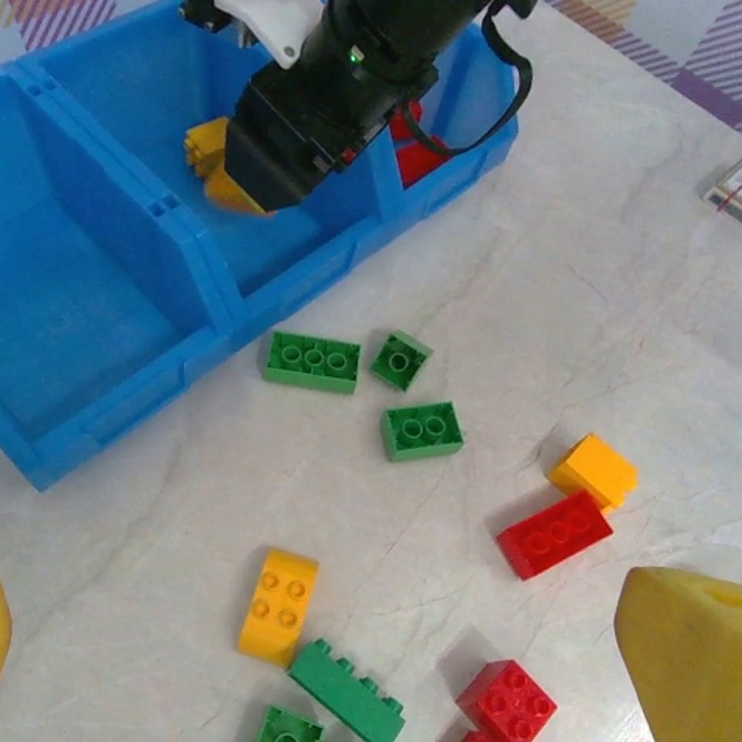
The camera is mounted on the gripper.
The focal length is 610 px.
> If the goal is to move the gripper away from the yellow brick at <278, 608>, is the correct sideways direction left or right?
right
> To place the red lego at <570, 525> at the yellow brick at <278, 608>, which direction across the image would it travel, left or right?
left
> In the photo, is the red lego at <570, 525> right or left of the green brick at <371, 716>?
right
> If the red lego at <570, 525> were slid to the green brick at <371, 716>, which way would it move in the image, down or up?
down
